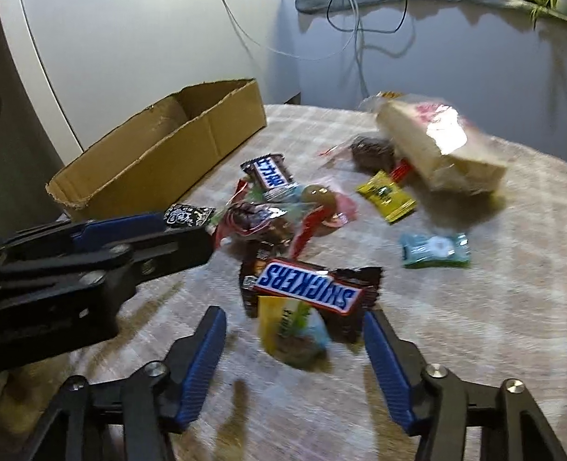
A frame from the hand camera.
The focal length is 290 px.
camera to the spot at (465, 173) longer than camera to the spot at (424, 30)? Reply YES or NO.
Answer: NO.
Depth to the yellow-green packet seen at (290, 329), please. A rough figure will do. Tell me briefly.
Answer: Around 13 cm.
